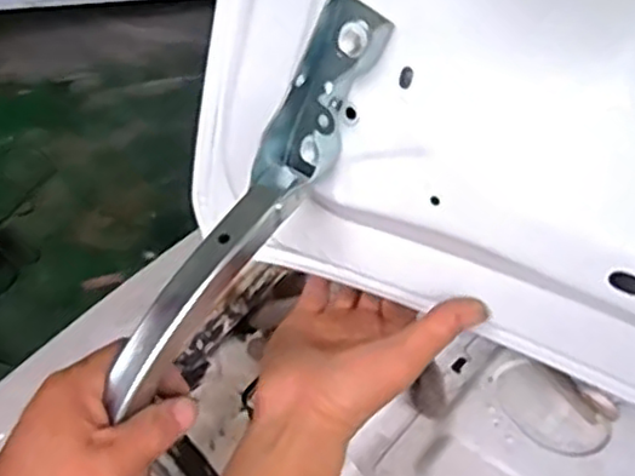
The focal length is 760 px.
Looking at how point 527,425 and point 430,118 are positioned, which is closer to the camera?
point 430,118

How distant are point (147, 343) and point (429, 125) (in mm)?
184

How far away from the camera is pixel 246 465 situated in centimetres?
42.8

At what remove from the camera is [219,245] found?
0.409 m

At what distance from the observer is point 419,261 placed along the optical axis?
49.2cm

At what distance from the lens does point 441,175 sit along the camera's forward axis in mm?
398

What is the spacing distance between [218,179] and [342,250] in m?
0.100

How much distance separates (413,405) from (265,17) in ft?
1.017

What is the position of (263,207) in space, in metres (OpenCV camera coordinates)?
(-0.030, -0.017, 0.421)

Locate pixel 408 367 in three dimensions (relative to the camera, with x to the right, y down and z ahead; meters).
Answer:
(0.054, 0.076, 0.453)

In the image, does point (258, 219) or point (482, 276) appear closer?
point (258, 219)

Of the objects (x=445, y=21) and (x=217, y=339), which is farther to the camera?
(x=217, y=339)

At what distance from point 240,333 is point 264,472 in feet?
0.648

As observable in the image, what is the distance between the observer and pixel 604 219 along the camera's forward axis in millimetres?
383

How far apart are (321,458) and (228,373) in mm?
168

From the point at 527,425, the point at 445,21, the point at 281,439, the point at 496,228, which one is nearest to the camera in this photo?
the point at 445,21

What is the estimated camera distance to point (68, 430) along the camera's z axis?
0.370m

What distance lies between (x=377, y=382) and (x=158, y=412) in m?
0.129

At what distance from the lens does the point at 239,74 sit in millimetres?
472

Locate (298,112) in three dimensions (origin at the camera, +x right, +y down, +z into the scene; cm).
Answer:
(-1.1, -7.1, 42.7)

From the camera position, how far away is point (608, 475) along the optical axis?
1.838ft

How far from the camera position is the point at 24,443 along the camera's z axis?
0.370 metres

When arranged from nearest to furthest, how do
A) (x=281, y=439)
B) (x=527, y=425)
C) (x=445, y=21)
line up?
1. (x=445, y=21)
2. (x=281, y=439)
3. (x=527, y=425)
